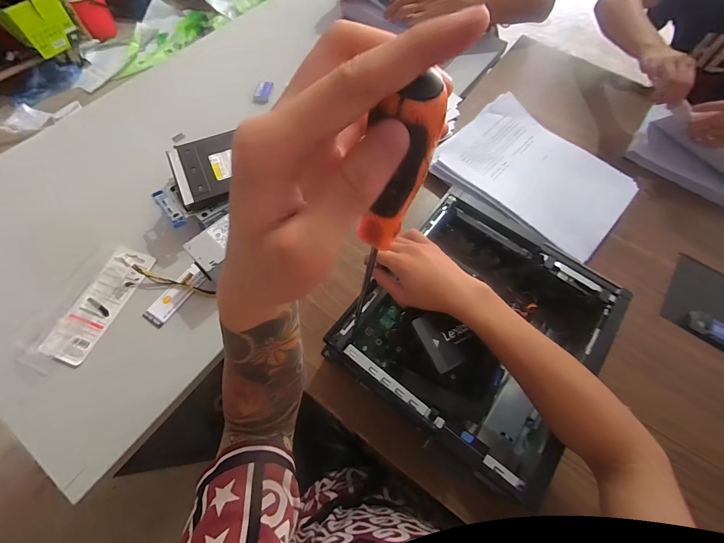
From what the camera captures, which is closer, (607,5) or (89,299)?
(89,299)

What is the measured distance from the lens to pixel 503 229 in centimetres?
50.7

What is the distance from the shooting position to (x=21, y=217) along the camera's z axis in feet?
1.99

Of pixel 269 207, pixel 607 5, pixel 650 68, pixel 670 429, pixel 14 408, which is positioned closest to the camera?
pixel 269 207

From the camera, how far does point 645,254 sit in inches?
23.72

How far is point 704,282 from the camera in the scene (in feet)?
2.16

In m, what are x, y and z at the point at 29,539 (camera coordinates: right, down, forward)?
(-1.040, 0.839, 1.041)

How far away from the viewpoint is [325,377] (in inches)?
19.25

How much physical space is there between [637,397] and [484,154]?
0.48 metres

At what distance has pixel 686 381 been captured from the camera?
1.710 feet

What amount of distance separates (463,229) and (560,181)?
0.22 m

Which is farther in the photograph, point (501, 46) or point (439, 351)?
point (501, 46)

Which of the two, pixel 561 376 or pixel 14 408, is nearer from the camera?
pixel 561 376

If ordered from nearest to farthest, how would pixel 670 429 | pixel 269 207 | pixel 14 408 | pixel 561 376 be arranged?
pixel 269 207
pixel 561 376
pixel 14 408
pixel 670 429

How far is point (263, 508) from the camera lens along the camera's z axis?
10.26 inches

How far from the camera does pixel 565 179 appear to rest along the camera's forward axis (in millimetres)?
611

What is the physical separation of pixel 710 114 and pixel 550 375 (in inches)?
27.14

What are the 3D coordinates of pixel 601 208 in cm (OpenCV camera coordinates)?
(42.5, -11.2, 59.0)

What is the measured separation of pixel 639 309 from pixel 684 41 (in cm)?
81.1

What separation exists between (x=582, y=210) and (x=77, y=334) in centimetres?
83.3

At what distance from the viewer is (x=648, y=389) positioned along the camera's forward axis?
52.6cm

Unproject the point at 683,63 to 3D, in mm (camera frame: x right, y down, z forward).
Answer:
(607, -393, 628)

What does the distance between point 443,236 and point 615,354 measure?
1.110 ft
